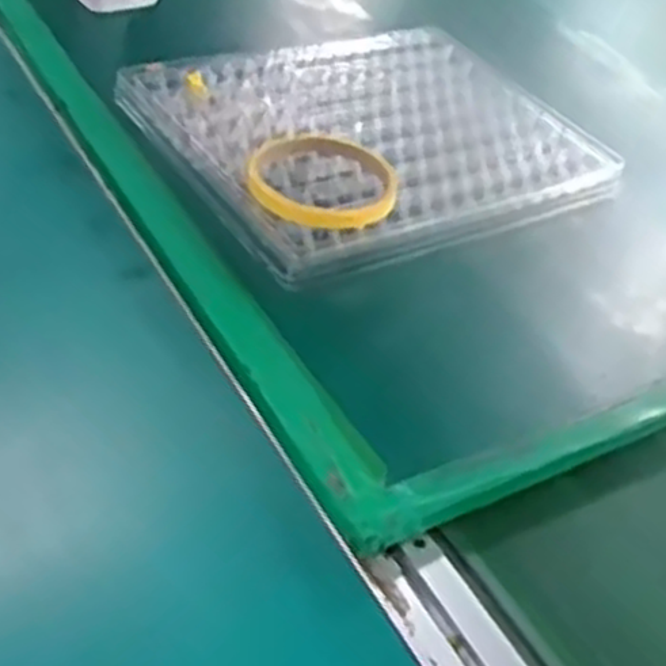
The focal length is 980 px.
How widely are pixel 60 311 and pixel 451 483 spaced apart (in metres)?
0.278

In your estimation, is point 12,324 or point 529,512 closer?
point 529,512

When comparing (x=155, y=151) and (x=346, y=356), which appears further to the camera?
(x=155, y=151)

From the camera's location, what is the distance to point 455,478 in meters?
0.467

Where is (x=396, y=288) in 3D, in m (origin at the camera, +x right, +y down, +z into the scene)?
(0.038, -0.026, 0.572)

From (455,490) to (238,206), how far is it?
9.53 inches

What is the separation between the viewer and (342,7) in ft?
3.343

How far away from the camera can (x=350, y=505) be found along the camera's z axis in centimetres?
44.5

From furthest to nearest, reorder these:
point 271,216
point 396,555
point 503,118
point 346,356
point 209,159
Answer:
point 503,118
point 209,159
point 271,216
point 346,356
point 396,555

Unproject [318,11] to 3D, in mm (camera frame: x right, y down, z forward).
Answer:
(-15, -338, 1029)

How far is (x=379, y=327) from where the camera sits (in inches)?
21.71

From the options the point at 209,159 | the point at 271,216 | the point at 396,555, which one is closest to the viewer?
the point at 396,555

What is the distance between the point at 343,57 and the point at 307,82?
7.1cm

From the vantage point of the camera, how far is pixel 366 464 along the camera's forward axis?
47.8cm

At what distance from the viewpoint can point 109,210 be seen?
0.634 meters

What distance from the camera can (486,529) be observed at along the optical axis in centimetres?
47.4

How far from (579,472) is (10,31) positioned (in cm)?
60.2

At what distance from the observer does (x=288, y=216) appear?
1.939 ft

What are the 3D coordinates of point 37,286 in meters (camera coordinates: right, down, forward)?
(-0.177, -0.029, 0.619)

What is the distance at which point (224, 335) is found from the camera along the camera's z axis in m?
0.534

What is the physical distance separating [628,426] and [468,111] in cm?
32.3

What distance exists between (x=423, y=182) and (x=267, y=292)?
0.157m
